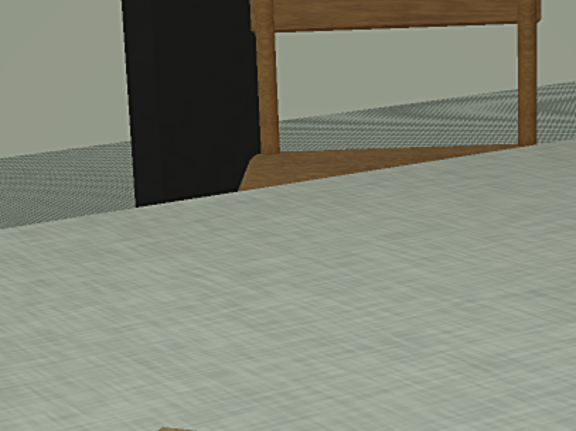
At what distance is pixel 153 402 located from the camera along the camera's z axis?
26.74 inches

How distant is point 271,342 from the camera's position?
75.8 cm

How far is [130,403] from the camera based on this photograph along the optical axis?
0.679 meters

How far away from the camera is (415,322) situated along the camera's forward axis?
30.75 inches
